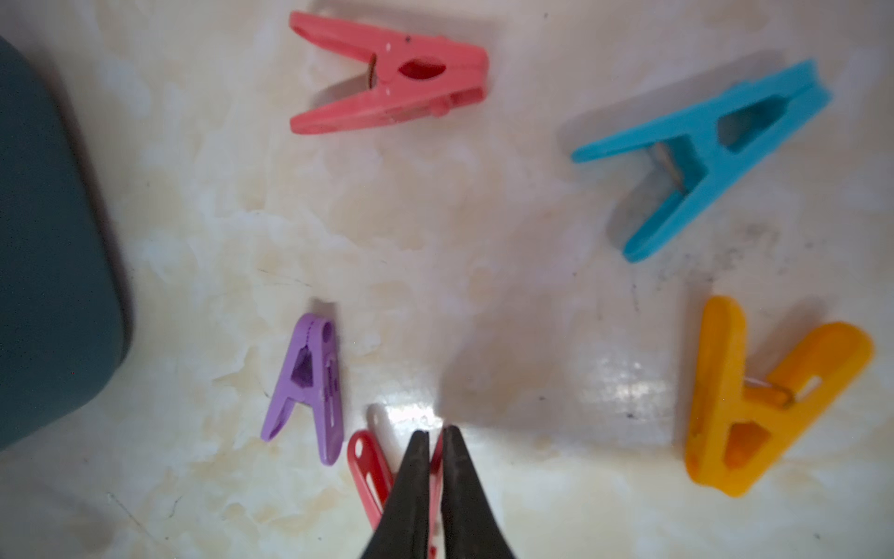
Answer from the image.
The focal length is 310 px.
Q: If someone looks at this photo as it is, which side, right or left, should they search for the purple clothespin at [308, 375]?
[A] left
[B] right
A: A
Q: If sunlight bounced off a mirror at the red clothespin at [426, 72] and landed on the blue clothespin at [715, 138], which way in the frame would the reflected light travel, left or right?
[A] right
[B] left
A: A
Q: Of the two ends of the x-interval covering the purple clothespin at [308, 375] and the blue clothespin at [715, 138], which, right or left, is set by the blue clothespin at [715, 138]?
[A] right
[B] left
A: A
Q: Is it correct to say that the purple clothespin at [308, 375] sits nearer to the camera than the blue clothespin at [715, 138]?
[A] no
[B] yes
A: A
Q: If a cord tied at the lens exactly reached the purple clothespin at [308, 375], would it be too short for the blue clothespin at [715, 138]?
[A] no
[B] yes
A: A
